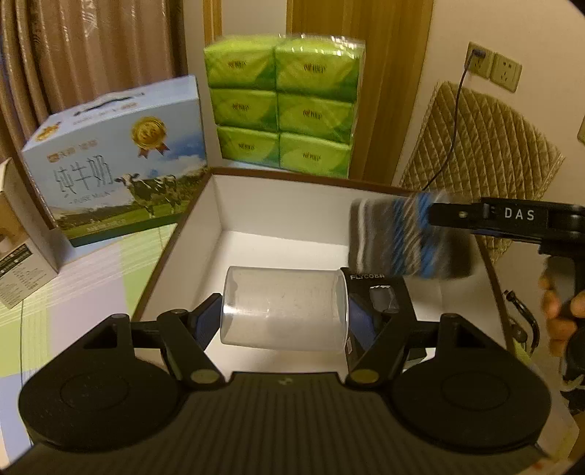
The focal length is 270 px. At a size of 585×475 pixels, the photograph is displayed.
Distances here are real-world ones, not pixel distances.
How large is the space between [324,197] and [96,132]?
31.2 cm

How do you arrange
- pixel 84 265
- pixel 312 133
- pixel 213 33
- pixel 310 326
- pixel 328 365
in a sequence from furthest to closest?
pixel 213 33 > pixel 312 133 > pixel 84 265 > pixel 328 365 > pixel 310 326

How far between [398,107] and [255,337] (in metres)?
0.838

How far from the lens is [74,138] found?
26.0 centimetres

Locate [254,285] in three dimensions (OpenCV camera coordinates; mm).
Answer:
(-17, 27, 138)

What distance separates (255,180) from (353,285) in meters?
0.176

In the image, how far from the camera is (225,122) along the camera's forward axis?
48.5cm

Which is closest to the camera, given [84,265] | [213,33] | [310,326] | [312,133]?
[310,326]

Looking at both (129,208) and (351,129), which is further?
(351,129)

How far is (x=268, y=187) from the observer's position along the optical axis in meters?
0.345

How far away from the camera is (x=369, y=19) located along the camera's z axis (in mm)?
467

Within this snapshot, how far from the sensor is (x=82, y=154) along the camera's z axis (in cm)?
28.0

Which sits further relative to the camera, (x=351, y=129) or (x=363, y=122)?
(x=363, y=122)

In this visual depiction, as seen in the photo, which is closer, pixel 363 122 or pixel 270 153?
pixel 270 153

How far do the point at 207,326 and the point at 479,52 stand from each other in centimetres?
87.1

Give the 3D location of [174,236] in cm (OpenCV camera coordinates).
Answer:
(-11.4, 0.3, 26.2)

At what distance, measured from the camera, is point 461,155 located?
25.33 inches

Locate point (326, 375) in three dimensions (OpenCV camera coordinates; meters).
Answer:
(0.010, 0.036, 0.062)

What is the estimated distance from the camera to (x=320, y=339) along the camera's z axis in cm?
12.6

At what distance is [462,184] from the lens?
0.670m

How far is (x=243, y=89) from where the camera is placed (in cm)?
42.2

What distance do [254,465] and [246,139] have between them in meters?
0.521

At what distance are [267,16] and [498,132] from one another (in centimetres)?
63.4
